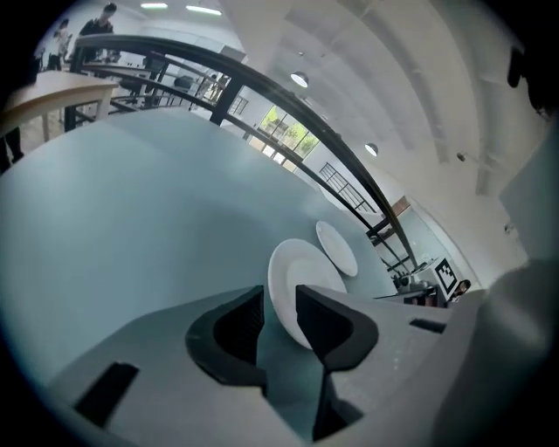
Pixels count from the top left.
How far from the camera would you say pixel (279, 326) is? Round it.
13 centimeters.
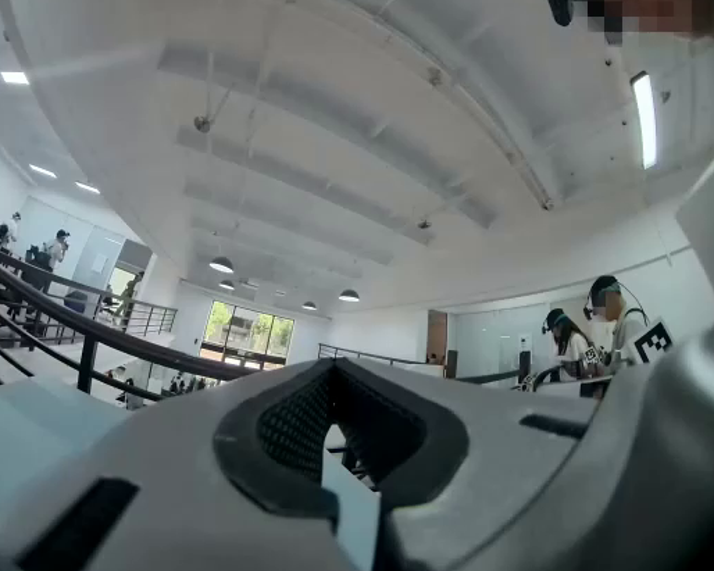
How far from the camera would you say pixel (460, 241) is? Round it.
474 centimeters.
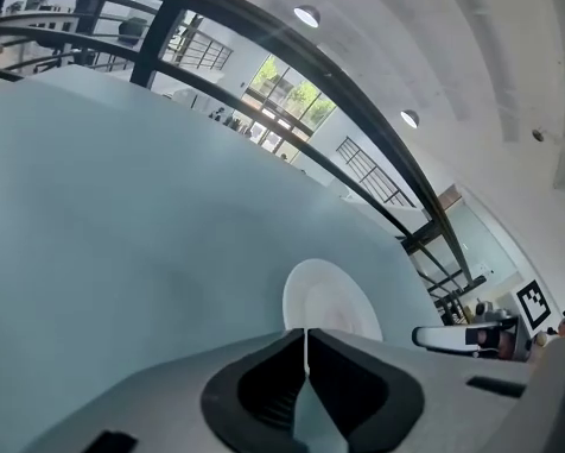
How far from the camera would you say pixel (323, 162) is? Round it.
58 centimeters.
